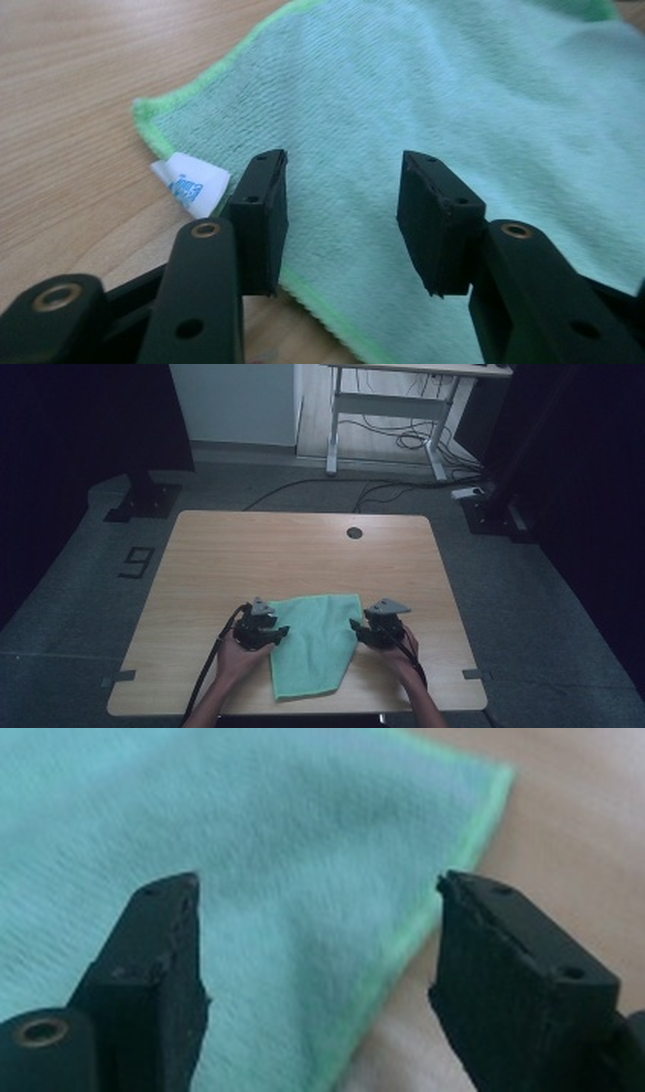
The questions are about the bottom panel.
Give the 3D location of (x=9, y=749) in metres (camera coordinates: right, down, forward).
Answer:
(-0.089, -0.046, 0.170)

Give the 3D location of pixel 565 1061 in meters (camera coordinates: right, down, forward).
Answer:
(0.028, 0.017, 0.076)

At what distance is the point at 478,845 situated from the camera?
0.16m

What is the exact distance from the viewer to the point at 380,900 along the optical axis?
0.14m

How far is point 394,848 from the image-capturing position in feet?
0.52

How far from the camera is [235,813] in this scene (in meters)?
0.16

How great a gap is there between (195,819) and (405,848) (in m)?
0.05

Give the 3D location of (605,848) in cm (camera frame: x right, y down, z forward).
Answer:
(7.3, -1.6, 16.8)

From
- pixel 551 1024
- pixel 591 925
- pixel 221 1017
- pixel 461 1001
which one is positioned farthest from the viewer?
pixel 591 925

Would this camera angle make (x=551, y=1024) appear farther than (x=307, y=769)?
No

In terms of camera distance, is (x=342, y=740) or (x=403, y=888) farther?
(x=342, y=740)

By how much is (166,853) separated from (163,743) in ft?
0.13

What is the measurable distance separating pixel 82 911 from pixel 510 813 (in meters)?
0.11

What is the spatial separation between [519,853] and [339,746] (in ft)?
0.18

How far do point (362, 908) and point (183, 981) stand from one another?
68 millimetres

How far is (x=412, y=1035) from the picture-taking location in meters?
0.14

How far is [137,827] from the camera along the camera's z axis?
154 millimetres

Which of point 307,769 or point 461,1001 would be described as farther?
point 307,769

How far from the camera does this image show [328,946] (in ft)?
0.47

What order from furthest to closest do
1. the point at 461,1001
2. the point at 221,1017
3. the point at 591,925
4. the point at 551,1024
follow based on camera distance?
1. the point at 591,925
2. the point at 221,1017
3. the point at 461,1001
4. the point at 551,1024

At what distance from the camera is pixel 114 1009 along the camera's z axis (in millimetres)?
70

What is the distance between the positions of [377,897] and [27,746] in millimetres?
109

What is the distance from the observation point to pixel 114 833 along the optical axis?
0.15 m
